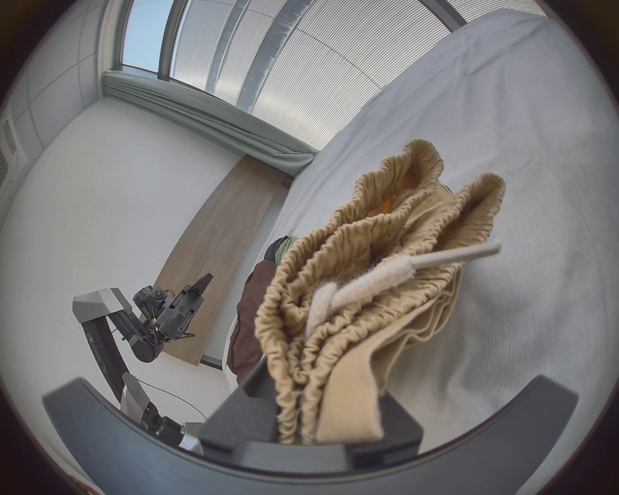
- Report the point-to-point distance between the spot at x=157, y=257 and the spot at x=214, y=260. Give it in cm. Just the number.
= 34.1
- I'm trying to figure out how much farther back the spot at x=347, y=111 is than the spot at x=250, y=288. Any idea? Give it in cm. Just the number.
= 34.5
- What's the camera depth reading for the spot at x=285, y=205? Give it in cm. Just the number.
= 106.6
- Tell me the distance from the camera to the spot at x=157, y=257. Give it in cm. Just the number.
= 74.9
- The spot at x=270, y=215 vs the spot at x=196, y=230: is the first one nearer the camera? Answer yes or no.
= No.
